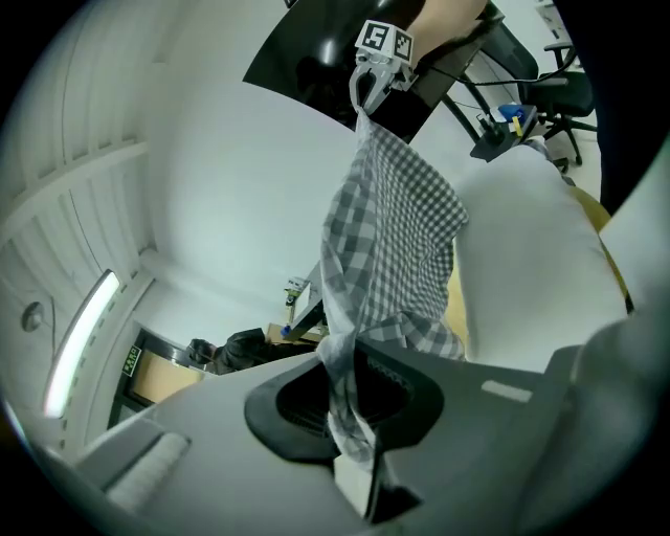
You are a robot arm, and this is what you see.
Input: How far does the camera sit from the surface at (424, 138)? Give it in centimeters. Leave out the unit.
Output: 81.5
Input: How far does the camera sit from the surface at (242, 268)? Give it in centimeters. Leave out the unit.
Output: 152.4
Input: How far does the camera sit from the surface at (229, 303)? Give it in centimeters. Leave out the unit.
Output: 167.5
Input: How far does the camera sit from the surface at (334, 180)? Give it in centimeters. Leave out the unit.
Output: 101.4
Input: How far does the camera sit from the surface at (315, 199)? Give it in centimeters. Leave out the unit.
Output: 109.8
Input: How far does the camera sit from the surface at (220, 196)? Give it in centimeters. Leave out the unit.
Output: 103.2
